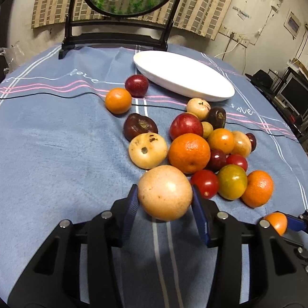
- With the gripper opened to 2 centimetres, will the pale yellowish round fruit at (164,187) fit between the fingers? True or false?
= False.
